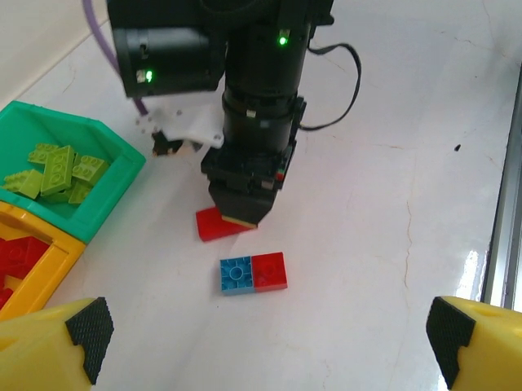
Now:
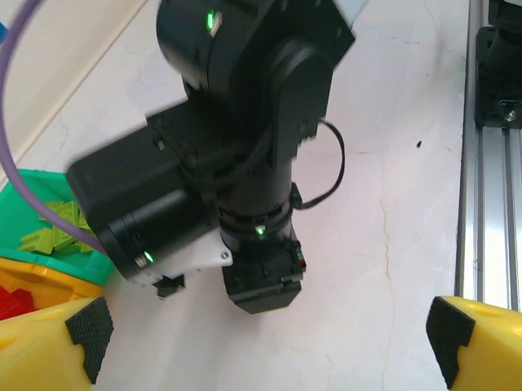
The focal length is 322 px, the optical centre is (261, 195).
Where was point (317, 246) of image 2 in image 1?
[330, 239]
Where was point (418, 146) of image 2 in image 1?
[456, 149]
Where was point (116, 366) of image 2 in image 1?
hidden
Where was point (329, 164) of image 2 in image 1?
[355, 153]
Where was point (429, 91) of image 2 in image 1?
[475, 94]
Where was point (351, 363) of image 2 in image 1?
[351, 374]
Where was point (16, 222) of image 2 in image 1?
[2, 159]
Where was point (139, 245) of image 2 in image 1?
moved
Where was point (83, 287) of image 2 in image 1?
[64, 240]
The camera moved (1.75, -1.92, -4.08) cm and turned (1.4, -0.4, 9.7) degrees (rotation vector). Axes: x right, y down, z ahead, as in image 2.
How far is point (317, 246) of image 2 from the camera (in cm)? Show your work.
Same point in image 1: (330, 239)
Lens distortion: small
Corrected for the turn = (330, 239) rotated by (-1.4, 0.4, -9.7) degrees = (340, 235)
Parallax in x = 340 − 317 = 23 px
Pixels from centre = 340 − 261 = 79 px
Depth = (focal length × move right − pixels from centre × move ahead) / parallax = (322 × 1.75 − 79 × (-4.08)) / 23 = (563.5 − (-322.32)) / 23 = 885.82 / 23 = 38.5 cm
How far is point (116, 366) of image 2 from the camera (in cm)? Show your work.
Same point in image 1: hidden, so can't triangulate
Depth by eye ≈ 35.4 cm
